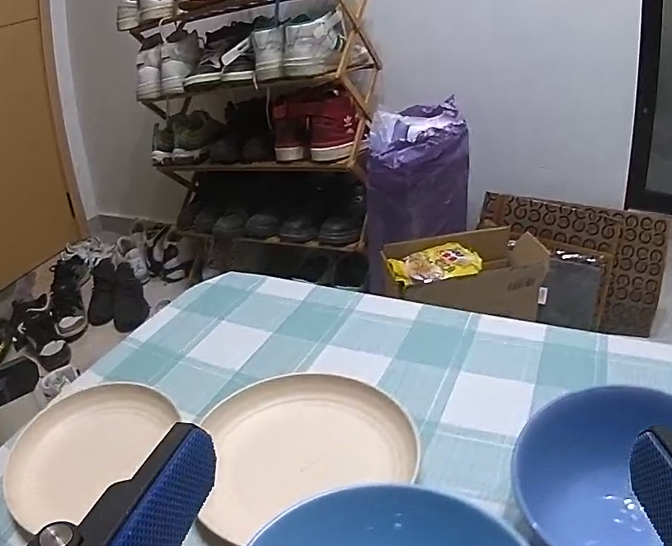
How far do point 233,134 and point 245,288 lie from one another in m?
0.781

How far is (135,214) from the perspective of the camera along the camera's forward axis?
81.95 inches

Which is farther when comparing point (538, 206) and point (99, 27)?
point (99, 27)

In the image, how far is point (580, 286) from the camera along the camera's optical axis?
1.103m

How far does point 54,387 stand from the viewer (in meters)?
1.023

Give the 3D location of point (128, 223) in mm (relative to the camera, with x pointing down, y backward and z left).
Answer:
(-221, -2108, 927)

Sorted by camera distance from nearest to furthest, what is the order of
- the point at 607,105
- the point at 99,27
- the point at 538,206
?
1. the point at 607,105
2. the point at 538,206
3. the point at 99,27

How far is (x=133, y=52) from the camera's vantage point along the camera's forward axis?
5.518 feet

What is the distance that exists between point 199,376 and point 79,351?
3.443ft

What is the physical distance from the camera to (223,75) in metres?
1.110

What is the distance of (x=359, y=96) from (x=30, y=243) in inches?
63.19

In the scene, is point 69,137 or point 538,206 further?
point 69,137

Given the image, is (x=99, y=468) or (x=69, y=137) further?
(x=69, y=137)

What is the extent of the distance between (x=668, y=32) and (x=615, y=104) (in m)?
0.714

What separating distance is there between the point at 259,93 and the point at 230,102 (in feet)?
0.309

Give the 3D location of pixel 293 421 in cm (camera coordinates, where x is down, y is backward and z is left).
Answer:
(13.3, -44.8, 4.1)

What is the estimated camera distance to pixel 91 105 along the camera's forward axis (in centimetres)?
192.4

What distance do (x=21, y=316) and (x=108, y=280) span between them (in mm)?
330

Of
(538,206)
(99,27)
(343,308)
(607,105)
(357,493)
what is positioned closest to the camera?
(357,493)

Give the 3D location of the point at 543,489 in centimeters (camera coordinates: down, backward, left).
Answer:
(15.2, -30.8, -14.0)

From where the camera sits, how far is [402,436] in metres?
0.401

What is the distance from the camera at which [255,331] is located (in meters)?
0.593

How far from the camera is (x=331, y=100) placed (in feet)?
3.696
